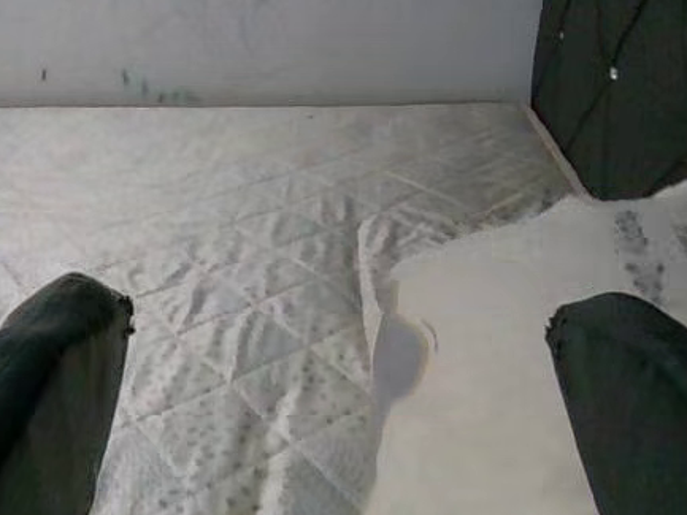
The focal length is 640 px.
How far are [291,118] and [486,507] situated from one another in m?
1.030

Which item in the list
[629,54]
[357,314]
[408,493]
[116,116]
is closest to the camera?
[408,493]

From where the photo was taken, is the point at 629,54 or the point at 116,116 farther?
the point at 116,116

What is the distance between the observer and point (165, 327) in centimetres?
68.1

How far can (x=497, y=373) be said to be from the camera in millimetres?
395

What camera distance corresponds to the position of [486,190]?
3.134ft

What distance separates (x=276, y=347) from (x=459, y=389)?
0.290 m

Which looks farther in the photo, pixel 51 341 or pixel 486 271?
pixel 486 271

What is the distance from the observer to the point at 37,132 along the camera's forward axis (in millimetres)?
1231

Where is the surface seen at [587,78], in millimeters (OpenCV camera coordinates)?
(341, -250, 947)

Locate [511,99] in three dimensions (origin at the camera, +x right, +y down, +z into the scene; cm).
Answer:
(32.4, -30.7, 129.7)

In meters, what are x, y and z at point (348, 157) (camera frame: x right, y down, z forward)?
(0.007, -0.164, 1.077)

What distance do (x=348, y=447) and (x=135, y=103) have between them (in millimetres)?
1074

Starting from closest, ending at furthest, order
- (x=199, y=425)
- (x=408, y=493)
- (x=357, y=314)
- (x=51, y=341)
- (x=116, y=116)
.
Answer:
(x=51, y=341) < (x=408, y=493) < (x=199, y=425) < (x=357, y=314) < (x=116, y=116)

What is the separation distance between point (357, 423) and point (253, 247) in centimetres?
33.1

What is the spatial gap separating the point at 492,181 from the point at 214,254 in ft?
1.409

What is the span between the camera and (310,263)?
79.6 cm

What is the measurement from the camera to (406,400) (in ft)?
1.388

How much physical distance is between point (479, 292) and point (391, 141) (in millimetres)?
682

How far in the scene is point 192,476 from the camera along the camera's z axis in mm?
511

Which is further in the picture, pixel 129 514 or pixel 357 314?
pixel 357 314

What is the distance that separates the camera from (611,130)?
2.806ft

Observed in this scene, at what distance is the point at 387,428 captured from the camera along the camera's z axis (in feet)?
1.363
